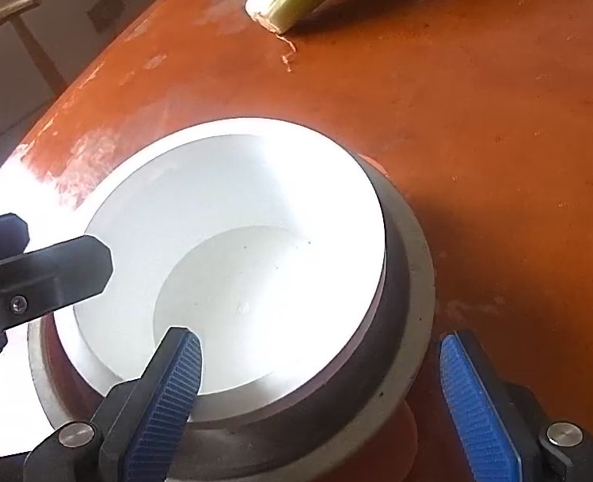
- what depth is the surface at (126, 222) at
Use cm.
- 17.4 cm.
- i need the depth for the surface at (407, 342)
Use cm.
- Around 14.3 cm.
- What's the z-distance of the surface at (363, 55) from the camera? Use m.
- About 0.320 m from the camera.
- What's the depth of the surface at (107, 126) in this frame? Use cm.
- The surface at (107, 126) sits about 35.0 cm away.
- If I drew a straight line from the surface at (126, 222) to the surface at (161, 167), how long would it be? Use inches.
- roughly 1.0 in
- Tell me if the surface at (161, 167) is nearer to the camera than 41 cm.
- yep
